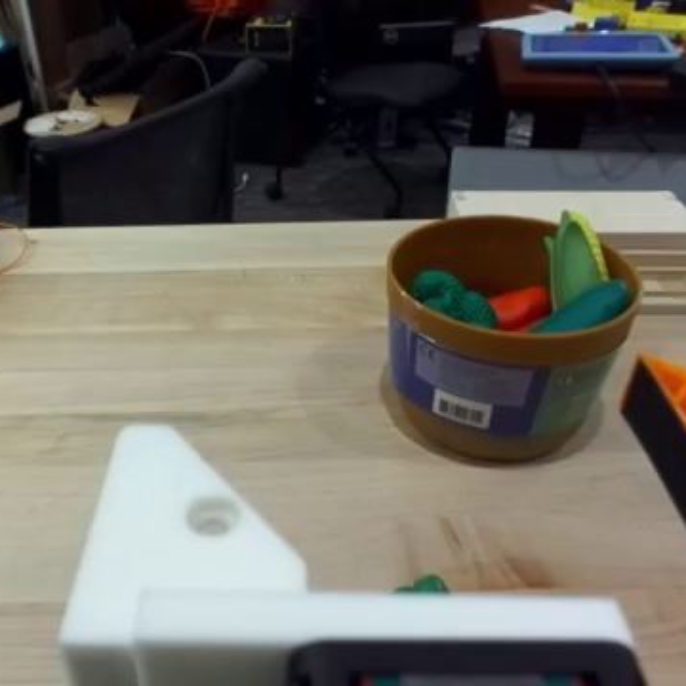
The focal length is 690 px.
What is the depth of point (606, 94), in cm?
136.7
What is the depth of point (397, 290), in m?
0.38
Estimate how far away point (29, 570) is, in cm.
35.0
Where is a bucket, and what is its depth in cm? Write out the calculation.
Position in the image: (507, 353)
Edges: (390, 334), (622, 344)
Size in the image = √((622 − 390)² + (344 − 334)²) = 232 px
Physical size ≈ 12.0 cm
Distance from the camera = focal length × physical size / size in the image = 690 × 12.0 / 232 = 35.7 cm
